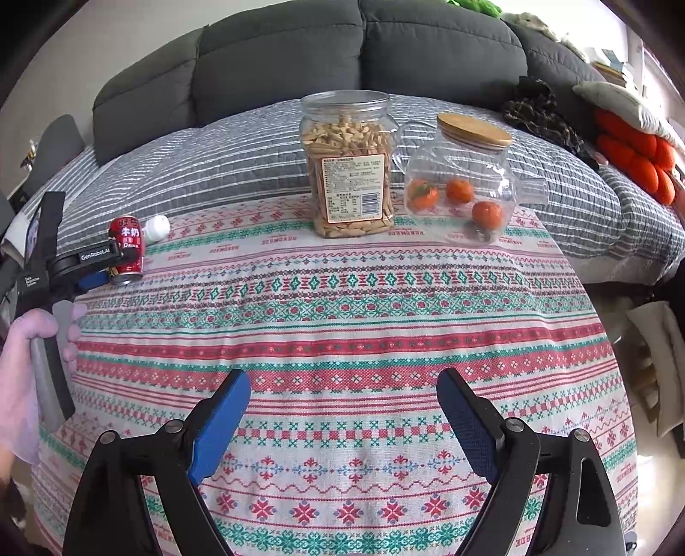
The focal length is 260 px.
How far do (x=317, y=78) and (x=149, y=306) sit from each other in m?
0.75

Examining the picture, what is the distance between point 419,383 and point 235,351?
151 millimetres

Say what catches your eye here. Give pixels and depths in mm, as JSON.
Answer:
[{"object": "patterned tablecloth", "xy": [342, 308], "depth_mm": 227}, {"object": "wooden lid", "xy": [475, 130], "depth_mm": 190}]

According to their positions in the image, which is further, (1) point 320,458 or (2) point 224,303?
(2) point 224,303

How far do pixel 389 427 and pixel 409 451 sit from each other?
0.02 metres

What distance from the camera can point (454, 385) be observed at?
3.79 inches

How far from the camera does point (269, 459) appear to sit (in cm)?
15.3

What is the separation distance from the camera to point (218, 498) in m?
0.13

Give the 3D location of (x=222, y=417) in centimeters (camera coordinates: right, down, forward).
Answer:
(-4.5, 4.4, 8.4)

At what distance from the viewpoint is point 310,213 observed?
0.32 meters

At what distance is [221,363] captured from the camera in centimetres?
20.2

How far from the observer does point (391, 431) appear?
0.531ft

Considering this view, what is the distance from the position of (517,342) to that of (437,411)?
0.10 meters

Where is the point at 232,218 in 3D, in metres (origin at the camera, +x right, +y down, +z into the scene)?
(-0.151, -0.110, 0.321)

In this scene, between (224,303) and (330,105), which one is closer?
(330,105)

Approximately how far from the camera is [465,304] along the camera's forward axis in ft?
0.72

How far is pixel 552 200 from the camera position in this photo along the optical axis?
1.094 ft

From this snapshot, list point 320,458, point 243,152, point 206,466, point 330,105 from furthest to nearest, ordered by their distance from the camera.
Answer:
point 243,152 → point 330,105 → point 320,458 → point 206,466
